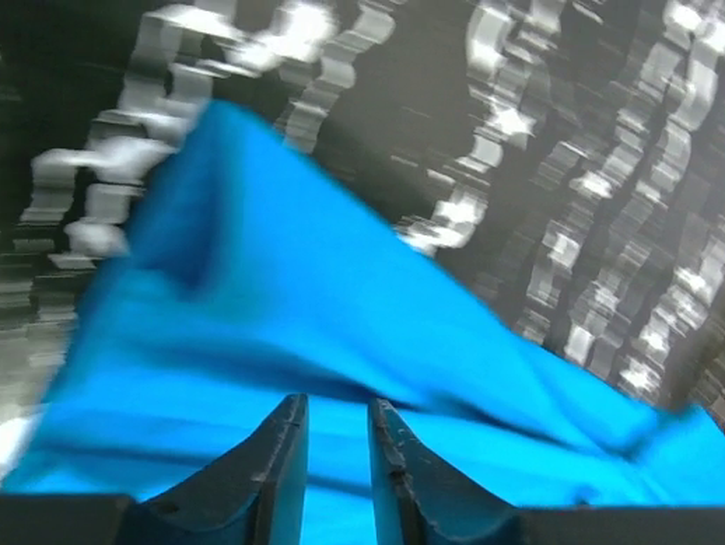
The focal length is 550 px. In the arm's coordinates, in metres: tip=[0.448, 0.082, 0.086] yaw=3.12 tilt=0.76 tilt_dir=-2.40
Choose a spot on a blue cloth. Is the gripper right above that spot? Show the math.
Blue cloth: pixel (263, 287)
Where the gripper would land: (253, 350)
Gap right in the image ≈ 0.007 m
Gap up in the image ≈ 0.021 m
Image right, in the arm's axes = (cos(yaw), sin(yaw)) = (cos(3.12), sin(3.12)) = (-1.000, 0.022)
Image up, in the arm's axes = (-sin(yaw), cos(yaw)) = (-0.022, -1.000)
Move = gap right · image right + gap up · image up = 0.007 · (-1.000, 0.022) + 0.021 · (-0.022, -1.000) = (-0.007, -0.021) m
Target = tip + move = (0.448, 0.082) + (-0.007, -0.021) = (0.441, 0.061) m
Length of the move = √((-0.007)² + (-0.021)²) = 0.022 m
Lined up (within 0.02 m)? 0.022 ≥ 0.02, so no
